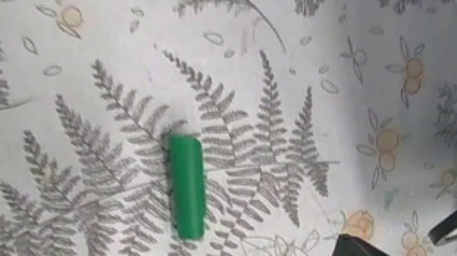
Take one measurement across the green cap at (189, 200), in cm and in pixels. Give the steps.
True size ≈ 4.1 cm
Opposite edges: (184, 136), (193, 238)
Size in pixels = √((193 − 184)² + (238 − 136)²) = 102 px
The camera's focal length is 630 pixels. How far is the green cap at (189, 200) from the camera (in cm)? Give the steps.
Depth = focal length × true size ÷ size in pixels = 630 × 4.1 ÷ 102 = 25.3 cm
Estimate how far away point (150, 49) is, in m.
0.248
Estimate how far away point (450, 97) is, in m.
0.305
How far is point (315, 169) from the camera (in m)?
0.281
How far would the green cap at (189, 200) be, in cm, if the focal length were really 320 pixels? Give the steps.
Depth = focal length × true size ÷ size in pixels = 320 × 4.1 ÷ 102 = 12.9 cm
